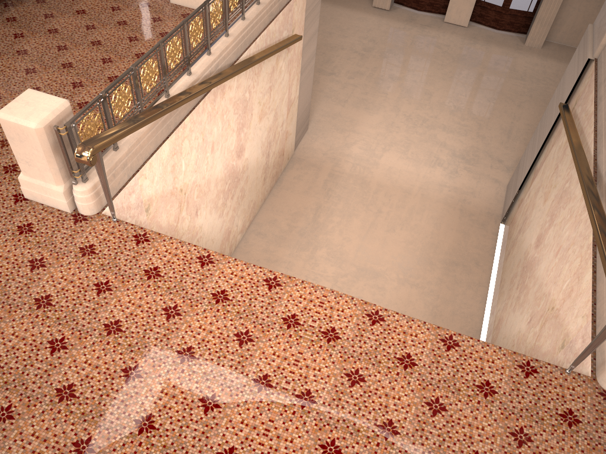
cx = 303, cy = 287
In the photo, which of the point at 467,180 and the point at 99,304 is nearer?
the point at 99,304

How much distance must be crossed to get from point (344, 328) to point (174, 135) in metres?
2.70

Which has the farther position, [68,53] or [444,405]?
[68,53]

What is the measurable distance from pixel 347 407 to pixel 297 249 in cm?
504

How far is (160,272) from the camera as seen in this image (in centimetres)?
399

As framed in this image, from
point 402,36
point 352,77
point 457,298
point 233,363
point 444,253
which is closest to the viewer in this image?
point 233,363

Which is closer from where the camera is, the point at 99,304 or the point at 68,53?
the point at 99,304

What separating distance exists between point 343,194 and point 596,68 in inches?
161

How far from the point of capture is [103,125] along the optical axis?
4178 mm

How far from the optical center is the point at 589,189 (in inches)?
178

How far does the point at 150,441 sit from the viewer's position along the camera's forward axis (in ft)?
10.5

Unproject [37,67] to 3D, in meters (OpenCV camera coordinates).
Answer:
(-2.82, -2.33, 5.55)

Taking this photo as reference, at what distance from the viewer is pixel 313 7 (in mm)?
8044

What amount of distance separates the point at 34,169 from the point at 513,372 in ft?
12.8

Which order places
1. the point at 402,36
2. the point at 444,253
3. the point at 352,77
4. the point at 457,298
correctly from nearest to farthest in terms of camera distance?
1. the point at 457,298
2. the point at 444,253
3. the point at 352,77
4. the point at 402,36

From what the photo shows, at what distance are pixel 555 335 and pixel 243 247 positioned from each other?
4.86 metres

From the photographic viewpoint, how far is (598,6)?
12.4 meters

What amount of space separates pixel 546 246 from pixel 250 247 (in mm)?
4248

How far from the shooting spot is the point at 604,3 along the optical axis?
7.02m

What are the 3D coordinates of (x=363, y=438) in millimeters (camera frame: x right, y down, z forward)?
(385, 962, 3306)

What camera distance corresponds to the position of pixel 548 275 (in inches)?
217

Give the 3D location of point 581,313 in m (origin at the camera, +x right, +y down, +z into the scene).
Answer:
(2.29, 0.22, 4.28)

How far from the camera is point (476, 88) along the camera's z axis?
11631 mm
